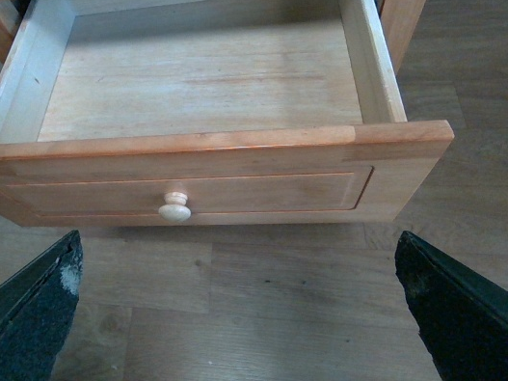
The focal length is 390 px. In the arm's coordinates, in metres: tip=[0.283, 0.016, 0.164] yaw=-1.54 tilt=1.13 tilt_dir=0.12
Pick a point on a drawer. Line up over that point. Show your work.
Drawer: at (180, 145)
Where the gripper would land: (275, 380)
Gap right in the image ≈ -0.040 m
Gap up in the image ≈ 0.104 m
Image right, in the arm's axes = (cos(yaw), sin(yaw)) = (cos(-1.54), sin(-1.54)) = (0.031, -1.000)
Image up, in the arm's axes = (-sin(yaw), cos(yaw)) = (1.000, 0.031)
Move = gap right · image right + gap up · image up = -0.040 · (0.031, -1.000) + 0.104 · (1.000, 0.031) = (0.103, 0.043) m
New position = tip + move = (0.283, 0.016) + (0.103, 0.043) = (0.386, 0.059) m
Distance to move = √(0.103² + 0.043²) = 0.112 m
Lined up before moving (within 0.02 m)? 0.112 ≥ 0.02, so no
